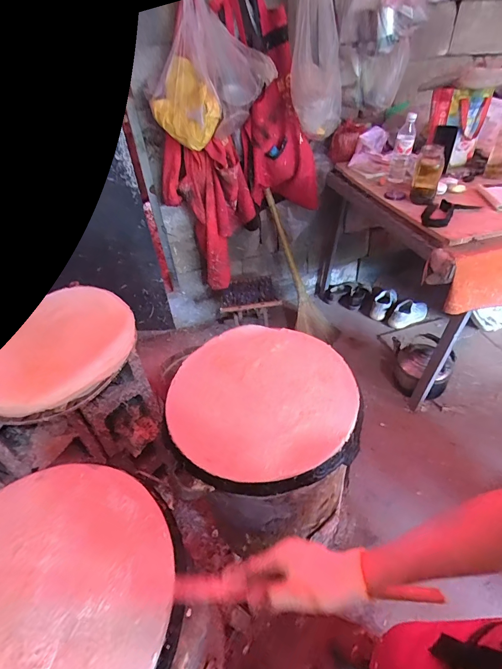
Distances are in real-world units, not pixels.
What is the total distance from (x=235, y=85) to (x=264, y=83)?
0.348 ft

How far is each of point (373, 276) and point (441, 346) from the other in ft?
2.833

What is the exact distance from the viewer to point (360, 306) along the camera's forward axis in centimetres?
224.8

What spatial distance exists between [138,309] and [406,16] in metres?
1.453

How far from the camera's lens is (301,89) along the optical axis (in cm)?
123.9

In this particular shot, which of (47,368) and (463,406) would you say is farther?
(463,406)

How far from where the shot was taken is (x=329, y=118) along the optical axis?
4.507 feet

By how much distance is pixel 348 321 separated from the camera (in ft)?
7.187

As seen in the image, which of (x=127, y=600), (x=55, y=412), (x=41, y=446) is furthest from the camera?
(x=41, y=446)

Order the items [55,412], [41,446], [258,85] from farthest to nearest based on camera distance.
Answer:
[258,85]
[41,446]
[55,412]

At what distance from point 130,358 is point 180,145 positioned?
0.906 m

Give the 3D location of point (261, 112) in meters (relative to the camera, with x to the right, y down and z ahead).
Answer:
(0.038, -0.832, 1.360)

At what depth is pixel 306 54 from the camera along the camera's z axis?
3.973 feet

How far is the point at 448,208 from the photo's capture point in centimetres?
122.9

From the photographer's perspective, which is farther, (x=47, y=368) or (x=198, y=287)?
(x=198, y=287)

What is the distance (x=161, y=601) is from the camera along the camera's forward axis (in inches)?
18.61

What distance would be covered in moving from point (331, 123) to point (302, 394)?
3.851 feet

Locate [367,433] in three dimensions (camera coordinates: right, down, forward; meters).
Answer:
(0.508, 0.432, 1.587)

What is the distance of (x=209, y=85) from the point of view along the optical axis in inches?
47.33

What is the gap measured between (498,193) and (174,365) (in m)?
1.361

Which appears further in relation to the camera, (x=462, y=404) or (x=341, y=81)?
(x=462, y=404)

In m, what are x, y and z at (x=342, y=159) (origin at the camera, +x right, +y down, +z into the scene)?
(0.409, -0.786, 1.628)

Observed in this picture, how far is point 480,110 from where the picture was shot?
4.548ft
